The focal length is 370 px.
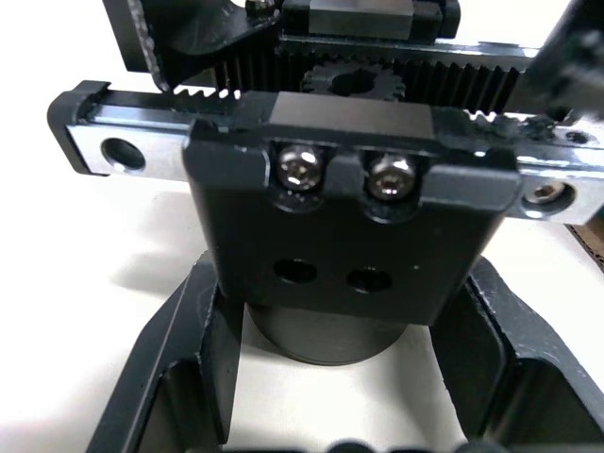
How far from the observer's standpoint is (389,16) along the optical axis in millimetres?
64

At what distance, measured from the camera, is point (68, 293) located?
0.10 meters

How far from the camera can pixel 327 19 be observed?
2.55 inches

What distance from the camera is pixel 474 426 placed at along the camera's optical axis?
65 mm

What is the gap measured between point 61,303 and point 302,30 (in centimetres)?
9.2

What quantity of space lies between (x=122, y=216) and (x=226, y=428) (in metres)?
0.08

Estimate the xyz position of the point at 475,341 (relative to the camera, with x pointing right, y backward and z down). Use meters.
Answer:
(0.030, -0.065, 0.020)

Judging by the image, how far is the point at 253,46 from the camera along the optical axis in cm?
6.2

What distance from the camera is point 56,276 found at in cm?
10.4

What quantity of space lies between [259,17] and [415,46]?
0.086 feet

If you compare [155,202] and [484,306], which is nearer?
[484,306]

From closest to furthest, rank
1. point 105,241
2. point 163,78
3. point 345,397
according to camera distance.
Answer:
point 163,78 < point 345,397 < point 105,241

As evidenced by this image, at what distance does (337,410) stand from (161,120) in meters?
0.07

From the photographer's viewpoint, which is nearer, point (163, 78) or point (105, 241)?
point (163, 78)

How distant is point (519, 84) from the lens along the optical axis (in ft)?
0.21

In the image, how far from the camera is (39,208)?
0.12 meters

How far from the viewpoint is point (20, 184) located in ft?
0.42

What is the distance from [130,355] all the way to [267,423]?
1.48 inches

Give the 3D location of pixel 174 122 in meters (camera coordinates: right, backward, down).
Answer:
(-0.019, -0.054, -0.015)

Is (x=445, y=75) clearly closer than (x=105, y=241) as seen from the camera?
Yes

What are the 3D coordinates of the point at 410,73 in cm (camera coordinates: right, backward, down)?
(1.8, -6.1, -2.5)

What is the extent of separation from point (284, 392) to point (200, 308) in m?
0.03

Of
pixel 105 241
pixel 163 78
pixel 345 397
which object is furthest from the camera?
pixel 105 241
